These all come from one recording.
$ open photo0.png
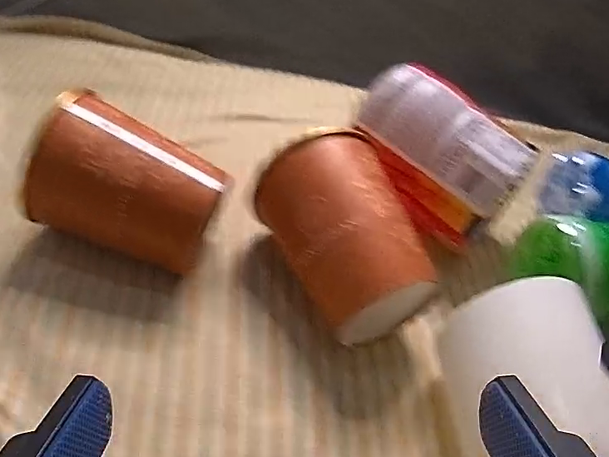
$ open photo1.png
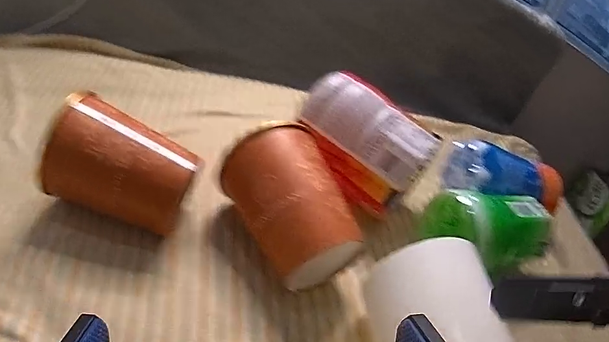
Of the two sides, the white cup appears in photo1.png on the right.
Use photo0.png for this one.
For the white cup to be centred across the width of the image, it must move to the left.
